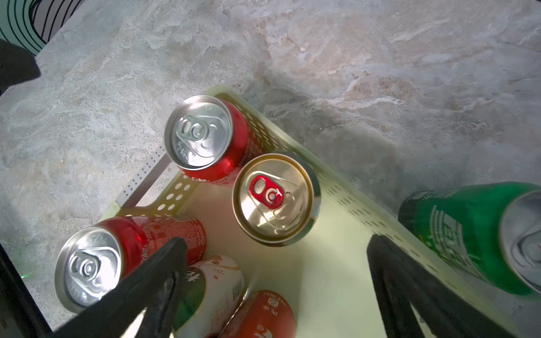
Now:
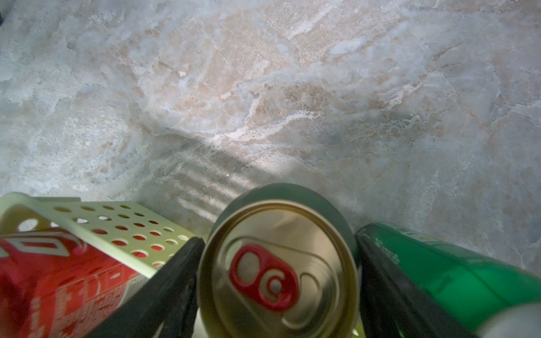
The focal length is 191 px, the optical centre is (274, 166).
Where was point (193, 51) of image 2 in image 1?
[313, 35]
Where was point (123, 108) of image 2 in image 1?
[253, 63]
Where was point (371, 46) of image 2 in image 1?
[457, 62]
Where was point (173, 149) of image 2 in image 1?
[283, 100]
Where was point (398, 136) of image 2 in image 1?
[464, 134]
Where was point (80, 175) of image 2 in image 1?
hidden
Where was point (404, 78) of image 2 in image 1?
[479, 91]
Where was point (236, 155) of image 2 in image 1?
[331, 116]
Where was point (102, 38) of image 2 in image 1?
[247, 12]
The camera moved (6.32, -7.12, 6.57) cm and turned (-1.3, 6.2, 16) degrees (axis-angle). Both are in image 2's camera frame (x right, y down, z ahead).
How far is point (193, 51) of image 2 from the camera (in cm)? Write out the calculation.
Same point in image 1: (313, 35)
Lens distortion: small, but non-square pixels can throw off triangulation
Depth: about 20.7 cm
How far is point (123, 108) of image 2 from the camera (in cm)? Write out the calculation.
Same point in image 1: (253, 63)
Lens distortion: small, but non-square pixels can throw off triangulation
Depth: about 20.2 cm
